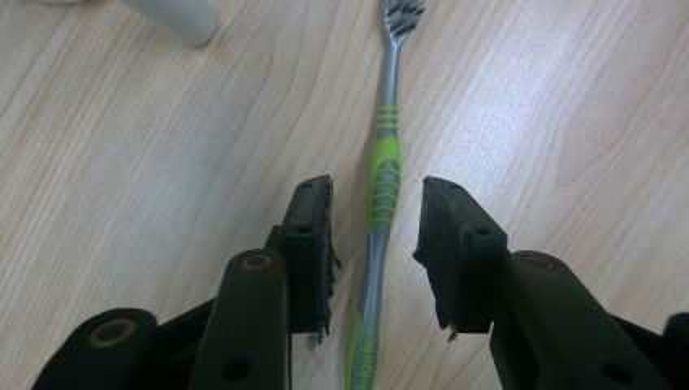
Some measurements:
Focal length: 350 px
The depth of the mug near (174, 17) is 112 millimetres.
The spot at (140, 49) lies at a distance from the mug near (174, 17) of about 39 millimetres.
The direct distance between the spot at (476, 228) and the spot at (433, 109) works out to 78 millimetres.
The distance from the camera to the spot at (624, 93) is 142 millimetres.
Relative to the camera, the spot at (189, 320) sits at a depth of 67 millimetres.
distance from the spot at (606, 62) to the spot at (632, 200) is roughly 58 millimetres
